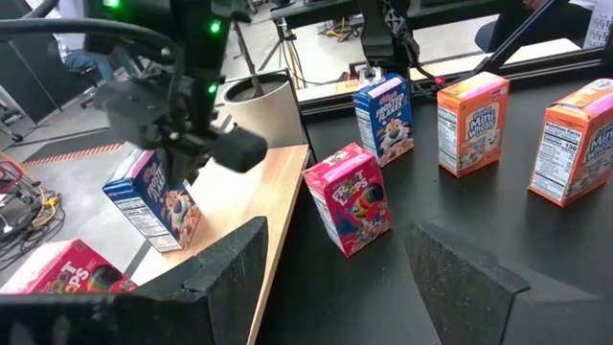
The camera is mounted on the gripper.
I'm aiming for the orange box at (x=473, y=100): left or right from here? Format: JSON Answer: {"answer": "right"}
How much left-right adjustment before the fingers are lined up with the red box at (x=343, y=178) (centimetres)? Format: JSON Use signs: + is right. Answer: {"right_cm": 2.5}
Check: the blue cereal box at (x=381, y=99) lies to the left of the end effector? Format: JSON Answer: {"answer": false}
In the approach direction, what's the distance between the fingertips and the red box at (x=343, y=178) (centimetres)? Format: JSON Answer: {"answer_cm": 20.8}
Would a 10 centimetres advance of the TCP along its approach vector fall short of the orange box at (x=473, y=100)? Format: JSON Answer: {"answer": true}
